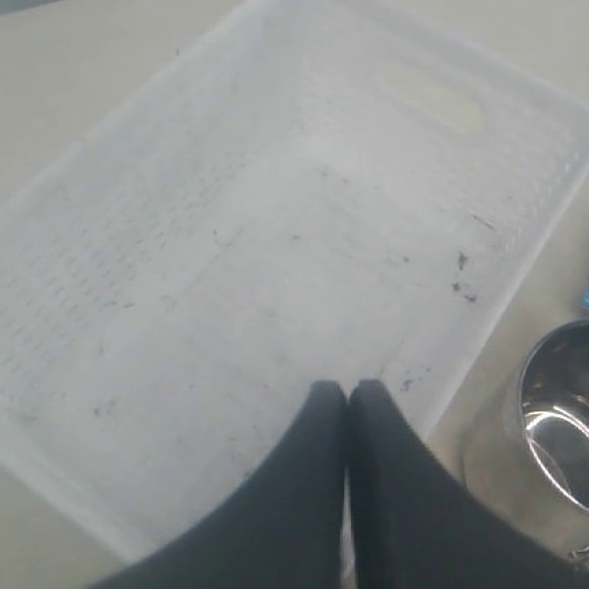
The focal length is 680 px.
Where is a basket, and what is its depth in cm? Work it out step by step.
Pixel: (562, 114)
Endpoints: (25, 481), (511, 67)
Size in pixels = sqrt((511 - 25)^2 + (481 - 67)^2) = 638 px
Physical size ≈ 24.7 cm
Distance from the camera = focal length * physical size / size in pixels = 680 * 24.7 / 638 = 26.3 cm
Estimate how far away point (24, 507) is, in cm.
25.9
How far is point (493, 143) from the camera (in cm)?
29.2
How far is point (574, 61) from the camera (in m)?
0.405
